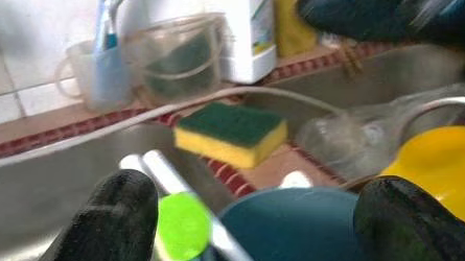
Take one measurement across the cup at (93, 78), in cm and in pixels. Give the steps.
Actual span: about 8.4 cm
Endpoints: (93, 42), (93, 110)
Apparent span = 110 - 42 = 68 px
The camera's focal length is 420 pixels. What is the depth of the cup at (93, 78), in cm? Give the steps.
Depth = focal length * actual span / apparent span = 420 * 8.4 / 68 = 51.9 cm
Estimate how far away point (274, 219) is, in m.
0.217
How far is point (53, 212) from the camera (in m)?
0.535
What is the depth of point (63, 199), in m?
0.533
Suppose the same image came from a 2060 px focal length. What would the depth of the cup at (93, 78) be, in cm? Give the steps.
Depth = focal length * actual span / apparent span = 2060 * 8.4 / 68 = 254.5 cm
